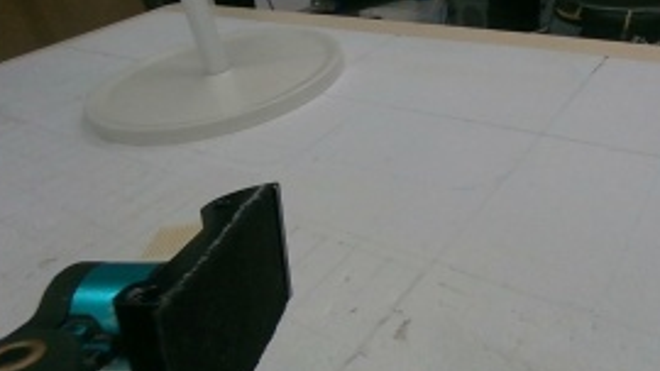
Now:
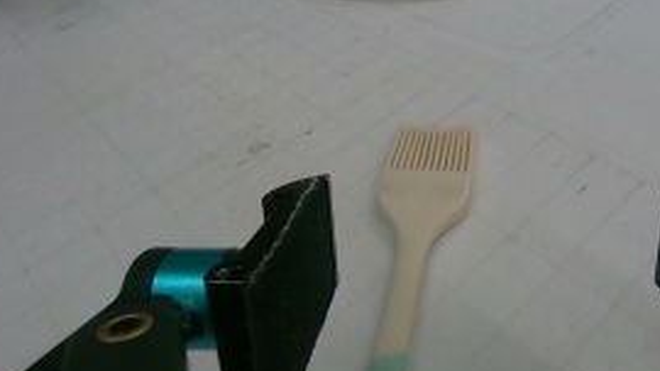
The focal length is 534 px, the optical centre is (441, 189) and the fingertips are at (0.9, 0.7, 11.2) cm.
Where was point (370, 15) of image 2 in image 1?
[160, 154]
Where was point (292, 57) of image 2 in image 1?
[89, 193]
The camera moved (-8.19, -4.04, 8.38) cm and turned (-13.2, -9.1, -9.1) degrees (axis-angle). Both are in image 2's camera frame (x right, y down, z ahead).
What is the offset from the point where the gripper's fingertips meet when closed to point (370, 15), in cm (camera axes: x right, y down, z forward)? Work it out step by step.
In image 1: (160, 154)
Lens distortion: small
Corrected for the turn = (160, 154) rotated by (13.2, 9.1, 9.1) degrees = (268, -4)
Shift in x = 268 − 370 = -102 px
Pixels from centre = 268 − 441 = -173 px
Depth = (focal length × move right − pixels from centre × move ahead) / shift = (534 × (-8.19) − (-173) × 8.38) / (-102) = (-4373.46 − (-1449.74)) / (-102) = -2923.72 / (-102) = 28.7 cm
Right of the camera = (x − centre x) × depth / focal length = (370 − 441) × 28.7 / 534 = -3.8 cm
Down from the camera = (y − centre y) × depth / focal length = (15 − 189) × 28.7 / 534 = -9.4 cm
Offset = (right, down, depth) − fingertips = (-3.8, -9.4, 28.7) − (0.9, 0.7, 11.2) = (-4.7, -10.1, 17.5) cm
If I closed now, would that point be between the fingertips? no
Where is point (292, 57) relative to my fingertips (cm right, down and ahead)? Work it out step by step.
In image 1: (89, 193)
Lens distortion: small
Corrected for the turn = (89, 193) rotated by (13.2, 9.1, 9.1) degrees = (203, 26)
Shift in x = 203 − 292 = -89 px
Pixels from centre = 203 − 441 = -238 px
Depth = (focal length × move right − pixels from centre × move ahead) / shift = (534 × (-8.19) − (-238) × 8.38) / (-89) = (-4373.46 − (-1994.44)) / (-89) = -2379.02 / (-89) = 26.7 cm
Right of the camera = (x − centre x) × depth / focal length = (292 − 441) × 26.7 / 534 = -7.4 cm
Down from the camera = (y − centre y) × depth / focal length = (57 − 189) × 26.7 / 534 = -6.6 cm
Offset = (right, down, depth) − fingertips = (-7.4, -6.6, 26.7) − (0.9, 0.7, 11.2) = (-8.3, -7.3, 15.5) cm
If I closed now, would that point be between the fingertips? no
